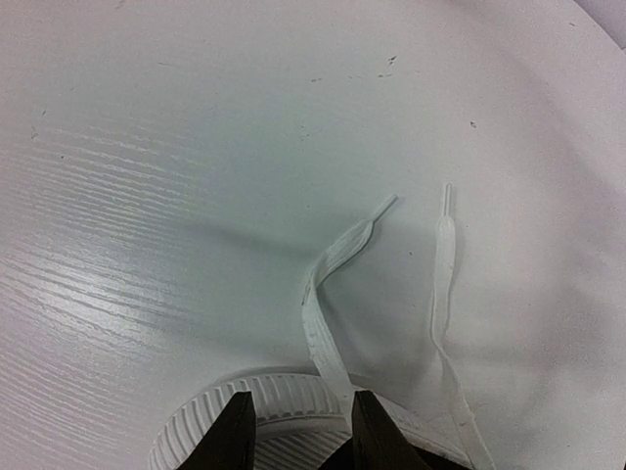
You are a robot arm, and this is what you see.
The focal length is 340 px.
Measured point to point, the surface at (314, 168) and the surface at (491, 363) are 5.6 in apart.
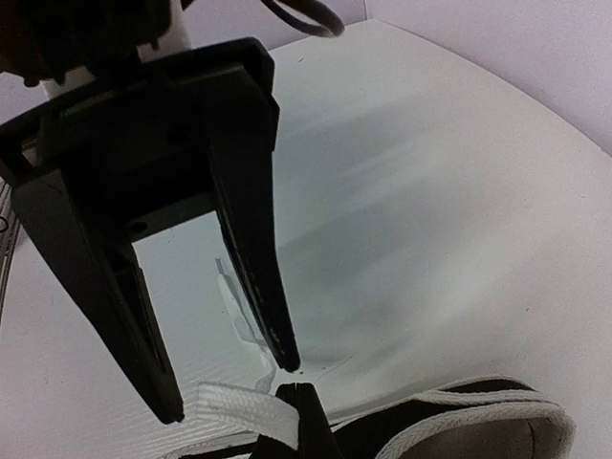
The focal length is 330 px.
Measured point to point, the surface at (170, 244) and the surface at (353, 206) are 6.5 in apart.
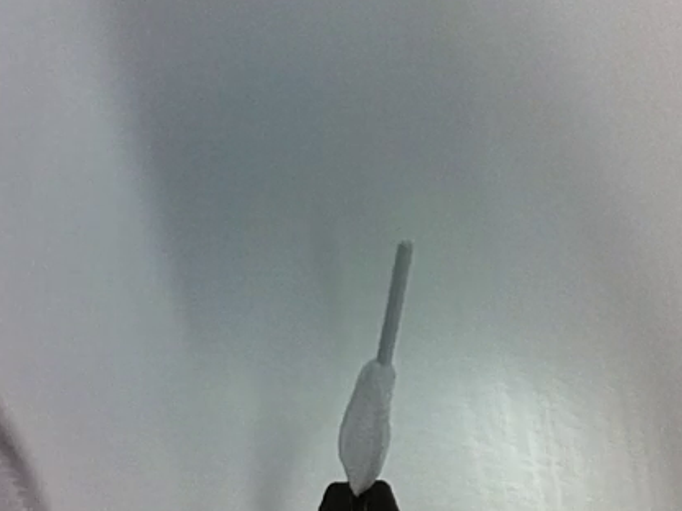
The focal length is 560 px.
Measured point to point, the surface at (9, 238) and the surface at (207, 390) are 3.6 in apart.
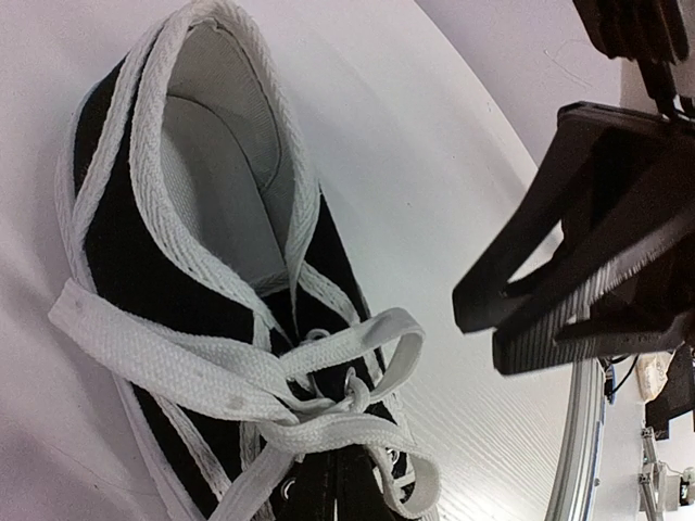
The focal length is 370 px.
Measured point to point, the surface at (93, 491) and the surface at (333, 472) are 3.7 in apart.
